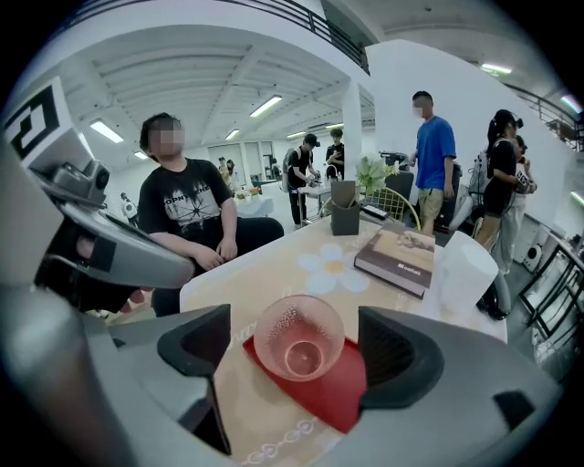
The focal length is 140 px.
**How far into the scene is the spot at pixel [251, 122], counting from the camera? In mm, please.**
3343 mm

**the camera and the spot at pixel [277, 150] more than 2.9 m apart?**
Yes

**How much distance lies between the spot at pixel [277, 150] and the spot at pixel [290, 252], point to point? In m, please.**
5.029 m

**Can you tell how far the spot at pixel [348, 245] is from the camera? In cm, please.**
37.1 cm

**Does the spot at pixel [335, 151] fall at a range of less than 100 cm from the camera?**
No

